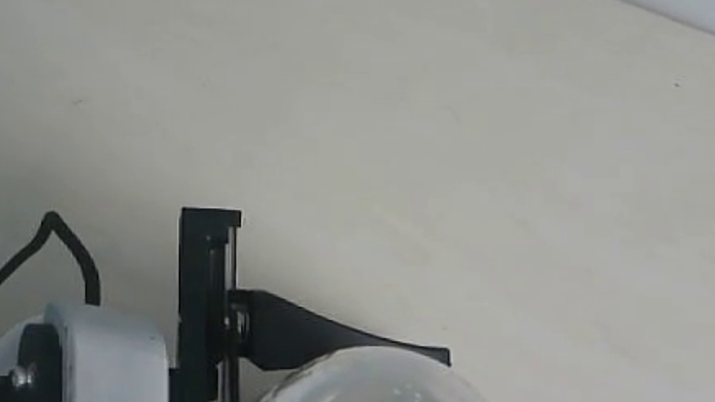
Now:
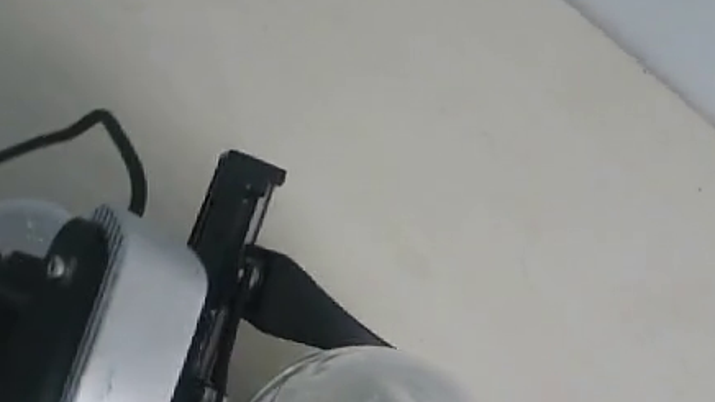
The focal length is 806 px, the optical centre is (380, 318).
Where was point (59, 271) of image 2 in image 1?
[22, 380]
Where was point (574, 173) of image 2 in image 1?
[539, 114]
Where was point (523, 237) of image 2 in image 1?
[509, 193]
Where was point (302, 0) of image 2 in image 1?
[227, 43]
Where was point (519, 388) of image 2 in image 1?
[551, 341]
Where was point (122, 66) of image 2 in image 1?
[81, 163]
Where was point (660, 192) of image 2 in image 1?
[631, 104]
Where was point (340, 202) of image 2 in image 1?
[321, 220]
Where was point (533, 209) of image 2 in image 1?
[510, 163]
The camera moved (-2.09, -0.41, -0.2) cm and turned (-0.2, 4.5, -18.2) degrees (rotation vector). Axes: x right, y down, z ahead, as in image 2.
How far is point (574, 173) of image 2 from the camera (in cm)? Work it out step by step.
Same point in image 1: (539, 114)
Lens distortion: small
With the camera's turn undone = (539, 114) rotated by (0.2, -4.5, 18.2) degrees = (530, 163)
Disparity in x = 530 − 574 = -44 px
Pixels from centre = 530 − 380 = 150 px
Depth = (focal length × move right − pixels from centre × move ahead) ÷ disparity = (806 × (-2.09) − 150 × (-0.2)) ÷ (-44) = (-1684.54 − (-30)) ÷ (-44) = -1654.54 ÷ (-44) = 37.6 cm
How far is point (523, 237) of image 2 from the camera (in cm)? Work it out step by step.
Same point in image 1: (509, 193)
Lens distortion: small
With the camera's turn undone = (509, 193) rotated by (0.2, -4.5, 18.2) degrees = (478, 228)
Disparity in x = 478 − 523 = -45 px
Pixels from centre = 478 − 380 = 98 px
Depth = (focal length × move right − pixels from centre × move ahead) ÷ disparity = (806 × (-2.09) − 98 × (-0.2)) ÷ (-45) = (-1684.54 − (-19.6)) ÷ (-45) = -1664.94 ÷ (-45) = 37.0 cm
